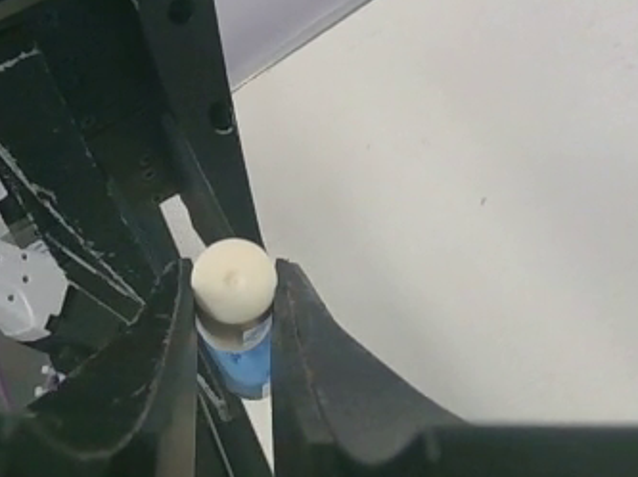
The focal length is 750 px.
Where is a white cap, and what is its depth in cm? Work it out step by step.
Location: (234, 272)
Edge pixels: (192, 282), (276, 282)
Size in the image = 276 - 192 = 84 px
Physical size ≈ 1.5 cm
Depth = focal length · physical size / size in the image = 750 · 1.5 / 84 = 13.4 cm
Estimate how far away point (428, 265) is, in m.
0.643
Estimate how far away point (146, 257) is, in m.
0.206
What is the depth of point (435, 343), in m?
0.605
